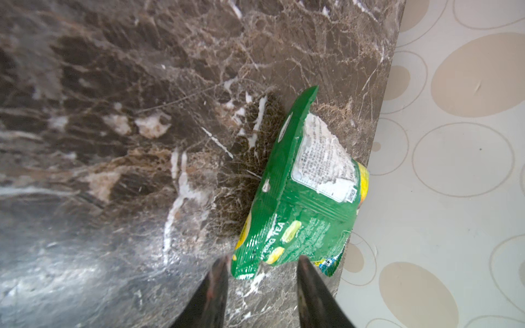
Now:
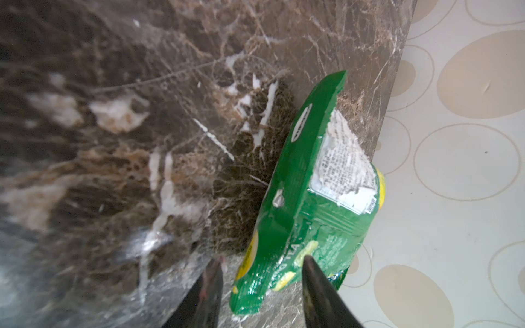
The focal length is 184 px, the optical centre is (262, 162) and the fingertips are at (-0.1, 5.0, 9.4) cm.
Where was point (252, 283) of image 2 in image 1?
[247, 252]
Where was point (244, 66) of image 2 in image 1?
[238, 87]
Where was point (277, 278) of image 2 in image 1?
[269, 251]
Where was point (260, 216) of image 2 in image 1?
[253, 201]
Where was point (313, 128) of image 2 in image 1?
[292, 131]
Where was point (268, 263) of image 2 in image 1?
[259, 235]
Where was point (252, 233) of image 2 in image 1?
[248, 215]
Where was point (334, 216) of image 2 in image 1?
[315, 201]
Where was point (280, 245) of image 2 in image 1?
[268, 221]
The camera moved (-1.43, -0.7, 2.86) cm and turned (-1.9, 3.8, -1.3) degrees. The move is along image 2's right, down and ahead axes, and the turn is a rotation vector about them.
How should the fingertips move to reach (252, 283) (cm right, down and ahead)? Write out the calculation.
Match in image 1: (247, 252)
Lens distortion: small
Without the rotation = (247, 252) rotated by (1.9, -3.8, 1.3) degrees = (233, 245)
Disparity in y = 245 - 283 = -38 px
Pixels from centre = 245 - 162 = 83 px
Depth = (focal length * move down - pixels from centre * move ahead) / disparity = (184 * (-0.7) - 83 * 2.86) / (-38) = (-128.8 - 237.38) / (-38) = -366.18 / (-38) = 9.6 cm
Right of the camera: about -0.5 cm
Down from the camera: about 6.0 cm
Offset = (right, down, depth) - fingertips = (-0.5, 6.0, 9.6) - (-0.1, 5.0, 9.4) = (-0.4, 1.0, 0.2) cm
If I closed now, would that point be between the fingertips? yes
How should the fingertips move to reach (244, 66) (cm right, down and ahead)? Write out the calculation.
Match in image 1: (238, 87)
Lens distortion: small
Without the rotation = (238, 87) rotated by (1.9, -3.8, 1.3) degrees = (227, 78)
Disparity in x = 227 - 244 = -17 px
Pixels from centre = 227 - 262 = -35 px
Depth = (focal length * move right - pixels from centre * move ahead) / disparity = (184 * (-1.43) - (-35) * 2.86) / (-17) = (-263.12 - (-100.1)) / (-17) = -163.02 / (-17) = 9.6 cm
Right of the camera: about -1.0 cm
Down from the camera: about -4.7 cm
Offset = (right, down, depth) - fingertips = (-1.0, -4.7, 9.6) - (-0.1, 5.0, 9.4) = (-0.9, -9.7, 0.2) cm
If I closed now, would that point be between the fingertips? no
